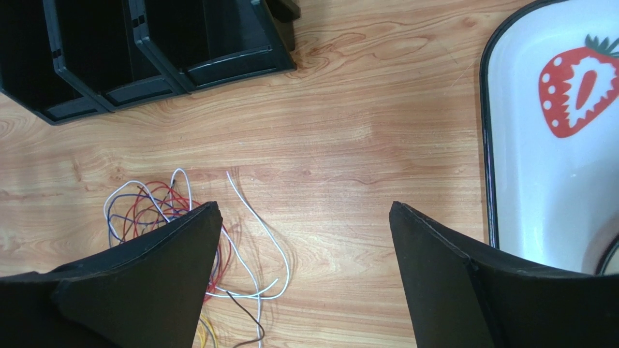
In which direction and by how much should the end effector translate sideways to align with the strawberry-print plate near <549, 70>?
17.0 centimetres right.

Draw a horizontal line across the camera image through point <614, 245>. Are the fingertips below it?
No.

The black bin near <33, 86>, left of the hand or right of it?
Left.

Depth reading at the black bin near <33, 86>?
~38.9 centimetres.

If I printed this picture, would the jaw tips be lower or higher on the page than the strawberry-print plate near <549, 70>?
Lower.

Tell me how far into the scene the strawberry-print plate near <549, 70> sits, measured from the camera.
~21.5 centimetres.

